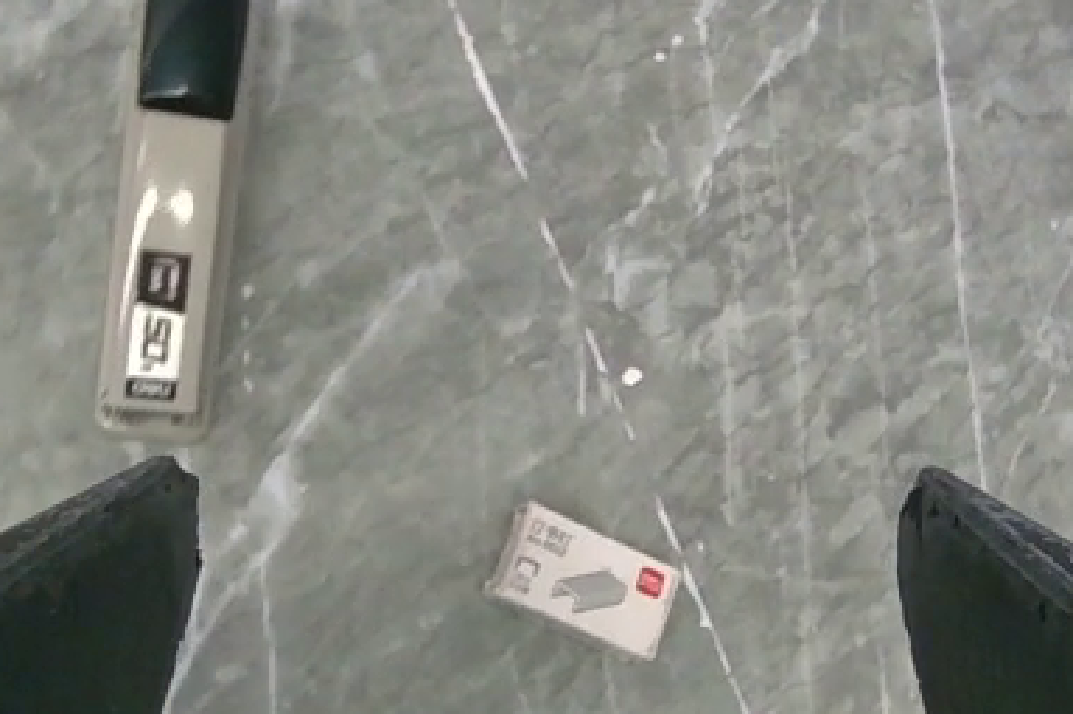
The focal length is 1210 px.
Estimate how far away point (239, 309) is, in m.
0.371
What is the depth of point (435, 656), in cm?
36.7
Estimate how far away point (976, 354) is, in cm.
46.4
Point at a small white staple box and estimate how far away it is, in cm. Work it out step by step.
Pixel: (575, 575)
Edges: (505, 547), (667, 616)
Span in the image = sqrt((667 - 505)^2 + (616 - 547)^2) = 176 px
Real span: about 5.6 cm
Distance from the camera = focal length * real span / span in the image = 1210 * 5.6 / 176 = 38.5 cm
